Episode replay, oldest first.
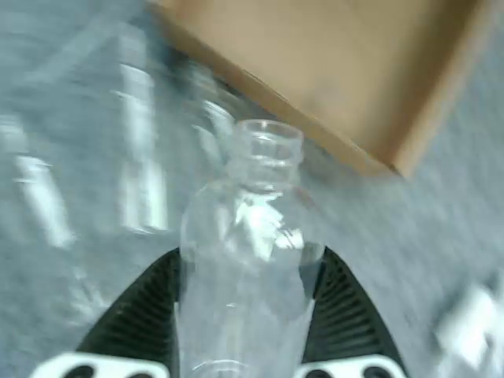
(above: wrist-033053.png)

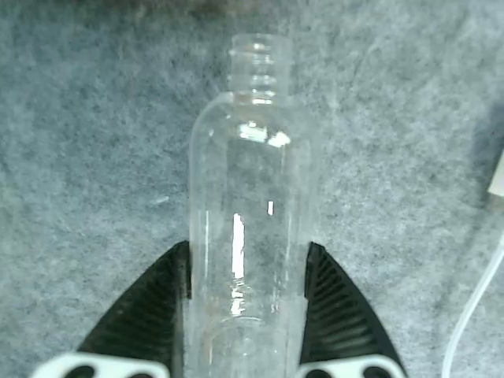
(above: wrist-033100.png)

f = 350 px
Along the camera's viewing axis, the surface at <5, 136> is 5.2 inches out.
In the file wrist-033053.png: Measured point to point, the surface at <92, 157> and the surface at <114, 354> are 6.2 inches apart.
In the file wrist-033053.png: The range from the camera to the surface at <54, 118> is 8.3 inches.
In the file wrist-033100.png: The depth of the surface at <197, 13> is 4.6 inches.
